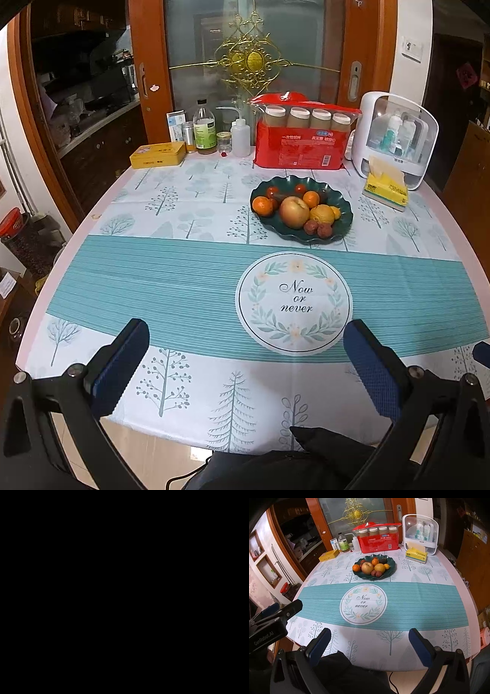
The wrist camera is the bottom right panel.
**Looking at the picture, what's the actual width of the apple at (367, 568)?**
0.062 metres

**What distance separates the yellow fruit at (379, 568) from the camera?**
0.424 metres

**What is the depth value of the dark green scalloped plate at (391, 568)?**
0.446 metres

